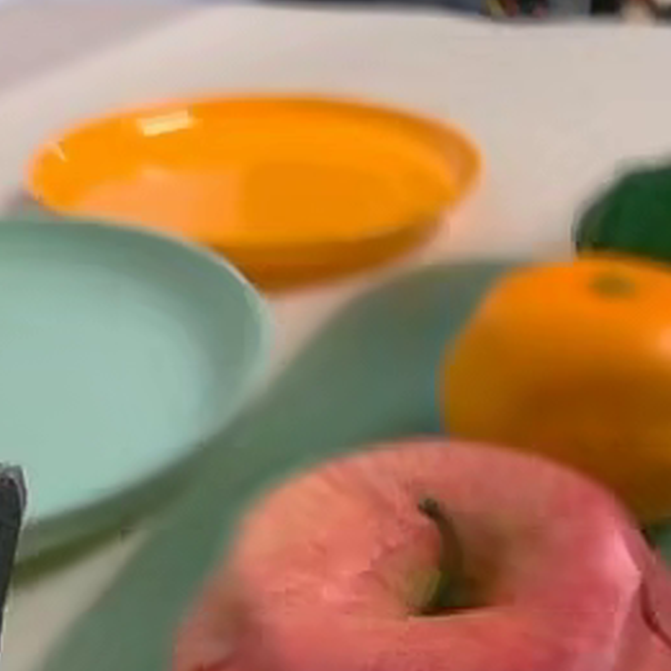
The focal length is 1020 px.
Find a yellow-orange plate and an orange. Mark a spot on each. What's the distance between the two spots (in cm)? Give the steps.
Yellow-orange plate: pixel (242, 160), depth ≈ 48.3 cm
Orange: pixel (608, 366), depth ≈ 21.2 cm
Gap in the image plane ≈ 14.1 cm
Depth gap = 48.3 - 21.2 = 27.1 cm
Total distance = sqrt(gap in the image plane^2 + depth gap^2) = sqrt(14.1^2 + 27.1^2) = 30.5 cm
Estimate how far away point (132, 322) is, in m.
0.33
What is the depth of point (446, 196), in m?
0.42
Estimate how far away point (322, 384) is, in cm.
30.4
